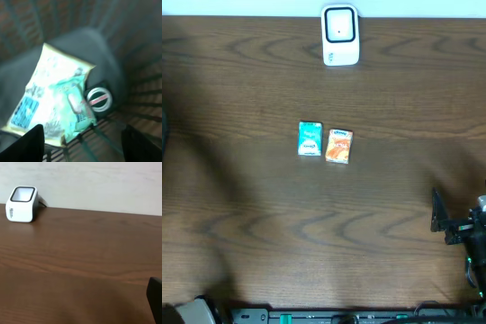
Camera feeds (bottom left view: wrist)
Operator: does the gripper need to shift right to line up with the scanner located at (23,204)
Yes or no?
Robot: no
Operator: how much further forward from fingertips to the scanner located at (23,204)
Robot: That'd be 40.4 cm.
